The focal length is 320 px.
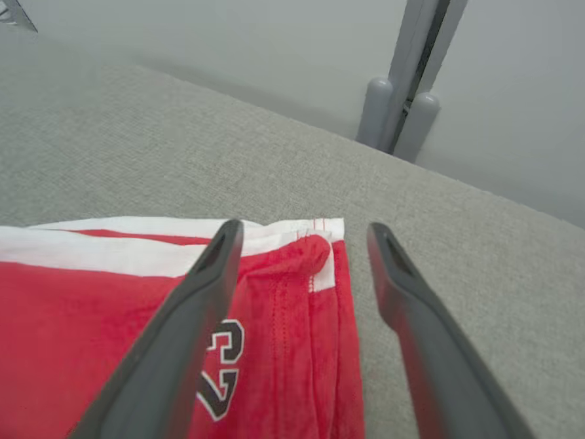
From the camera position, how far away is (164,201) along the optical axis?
20.4 centimetres

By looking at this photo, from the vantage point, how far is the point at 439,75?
415 millimetres

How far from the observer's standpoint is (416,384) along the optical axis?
67mm

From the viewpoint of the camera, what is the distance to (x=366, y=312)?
0.542ft

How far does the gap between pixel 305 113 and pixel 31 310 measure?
1.702 feet

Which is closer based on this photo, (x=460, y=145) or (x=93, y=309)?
(x=93, y=309)

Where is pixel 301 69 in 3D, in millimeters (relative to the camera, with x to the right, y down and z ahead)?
(15, -247, 521)

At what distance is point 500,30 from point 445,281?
0.329m

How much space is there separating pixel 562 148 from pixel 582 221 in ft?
0.481

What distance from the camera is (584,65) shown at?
31.7cm

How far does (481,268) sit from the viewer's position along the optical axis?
0.182 m

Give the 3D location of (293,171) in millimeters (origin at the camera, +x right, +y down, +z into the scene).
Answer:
(1, -34, 224)

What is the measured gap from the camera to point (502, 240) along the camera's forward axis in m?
0.195

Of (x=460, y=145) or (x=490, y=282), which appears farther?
(x=460, y=145)

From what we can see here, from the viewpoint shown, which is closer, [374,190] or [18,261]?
[18,261]

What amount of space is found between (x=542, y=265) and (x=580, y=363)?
0.057m

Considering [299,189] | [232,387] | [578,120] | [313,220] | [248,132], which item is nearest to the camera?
[232,387]

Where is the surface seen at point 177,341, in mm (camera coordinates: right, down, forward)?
(-24, 26, 69)

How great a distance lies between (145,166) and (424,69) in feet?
1.285

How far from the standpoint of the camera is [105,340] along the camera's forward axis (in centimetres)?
15.3

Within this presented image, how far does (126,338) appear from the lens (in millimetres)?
152

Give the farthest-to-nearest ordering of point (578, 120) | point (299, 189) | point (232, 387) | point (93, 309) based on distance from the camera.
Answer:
point (578, 120) > point (299, 189) > point (93, 309) > point (232, 387)

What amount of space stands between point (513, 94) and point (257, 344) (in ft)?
1.418
